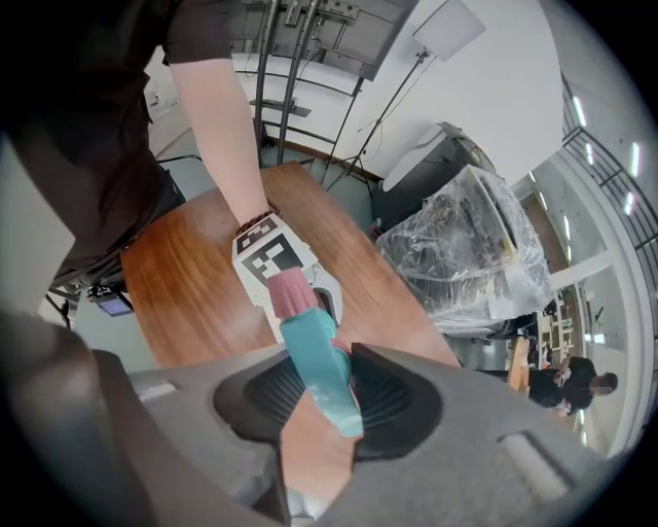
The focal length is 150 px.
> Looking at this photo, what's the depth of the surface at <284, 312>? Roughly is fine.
about 8 centimeters
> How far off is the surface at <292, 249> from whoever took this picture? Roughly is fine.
about 17 centimeters
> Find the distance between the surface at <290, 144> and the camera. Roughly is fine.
about 134 centimeters
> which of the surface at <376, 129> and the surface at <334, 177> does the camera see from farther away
the surface at <334, 177>
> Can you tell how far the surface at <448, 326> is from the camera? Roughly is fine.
about 59 centimeters
